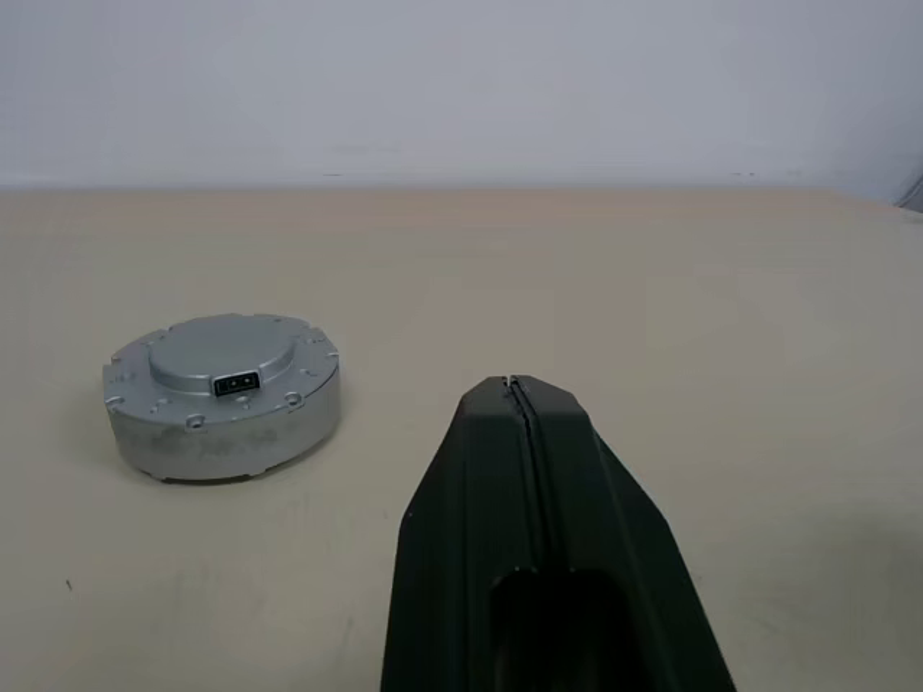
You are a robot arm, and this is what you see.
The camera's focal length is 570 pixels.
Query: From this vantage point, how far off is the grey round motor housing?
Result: 8.1 inches.
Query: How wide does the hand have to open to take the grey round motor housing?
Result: 3.3 inches.
